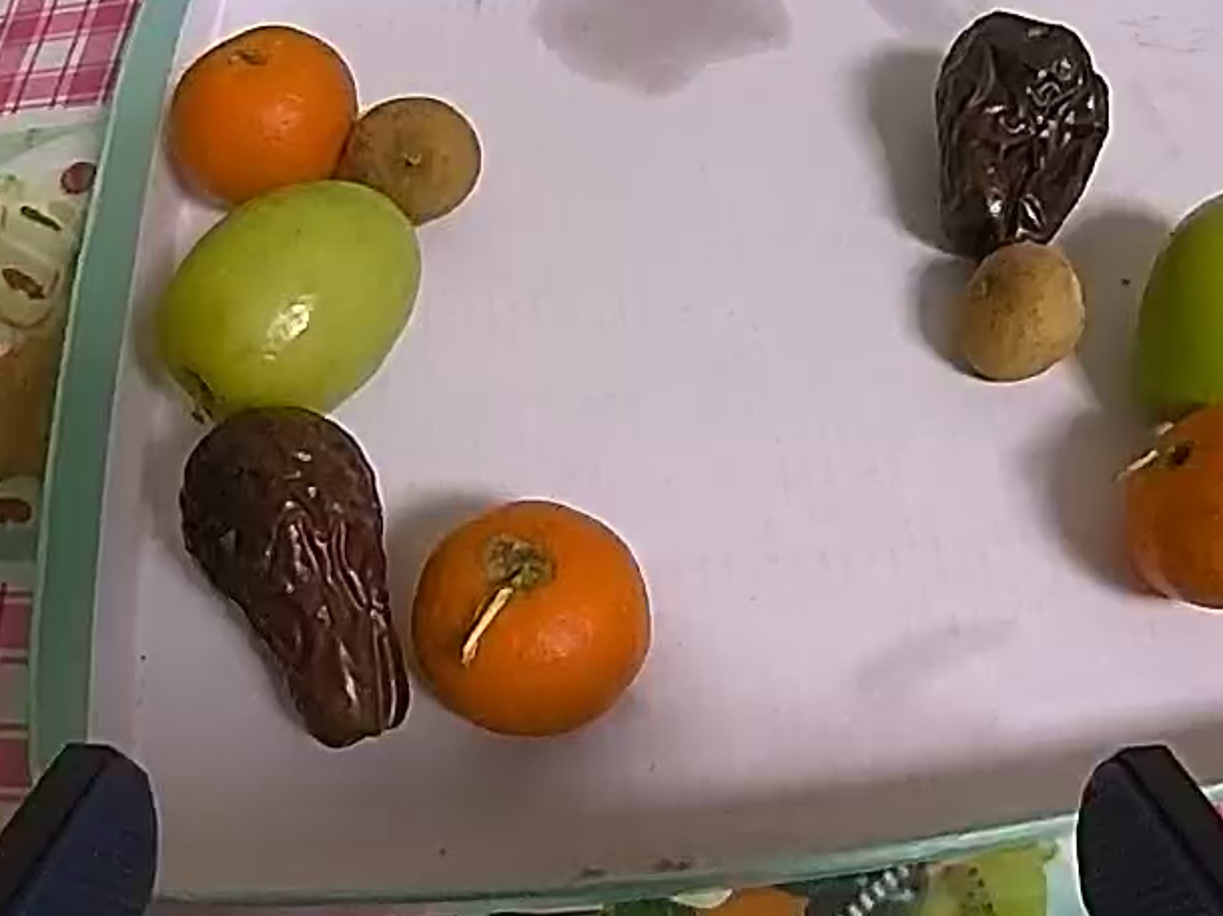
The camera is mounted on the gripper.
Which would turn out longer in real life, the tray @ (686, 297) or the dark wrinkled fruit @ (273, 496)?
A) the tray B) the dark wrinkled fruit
A

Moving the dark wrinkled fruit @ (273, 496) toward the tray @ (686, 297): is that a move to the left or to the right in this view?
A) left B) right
B

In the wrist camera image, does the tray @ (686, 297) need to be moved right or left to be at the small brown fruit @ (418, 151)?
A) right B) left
B

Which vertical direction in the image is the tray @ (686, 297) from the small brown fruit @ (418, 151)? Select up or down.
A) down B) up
A

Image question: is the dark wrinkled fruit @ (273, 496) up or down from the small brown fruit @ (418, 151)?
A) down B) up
A

